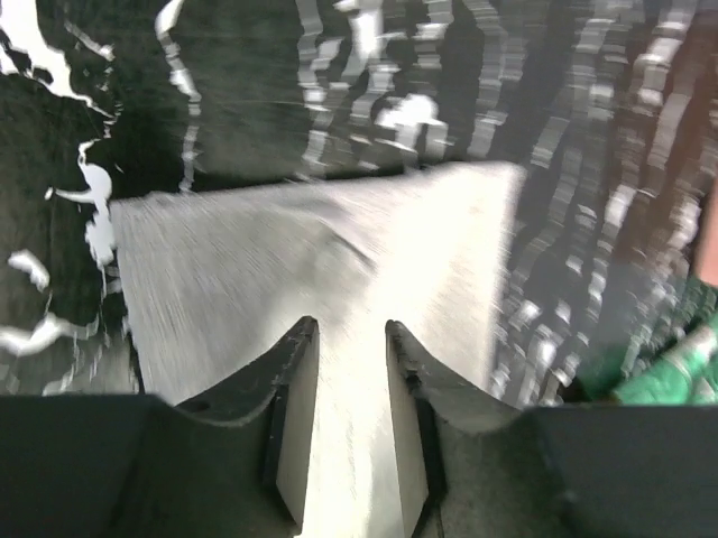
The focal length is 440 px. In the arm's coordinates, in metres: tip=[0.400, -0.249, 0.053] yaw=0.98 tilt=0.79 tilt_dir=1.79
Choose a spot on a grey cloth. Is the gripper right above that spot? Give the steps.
Grey cloth: at (222, 269)
Spot straight below the gripper: (309, 299)
Error right in the picture ≈ -0.033 m
Error up in the picture ≈ 0.019 m
Picture right, in the arm's axes = (cos(yaw), sin(yaw)) = (cos(0.98), sin(0.98)) = (0.557, 0.830)
Picture up, in the arm's axes = (-sin(yaw), cos(yaw)) = (-0.830, 0.557)
Move = error right * picture right + error up * picture up = -0.033 * (0.557, 0.830) + 0.019 * (-0.830, 0.557) = (-0.034, -0.017) m
New position = tip + move = (0.400, -0.249) + (-0.034, -0.017) = (0.366, -0.266) m
Distance to move = sqrt((-0.034)^2 + (-0.017)^2) = 0.038 m
Lined up (within 0.02 m)? 0.038 >= 0.02, so no
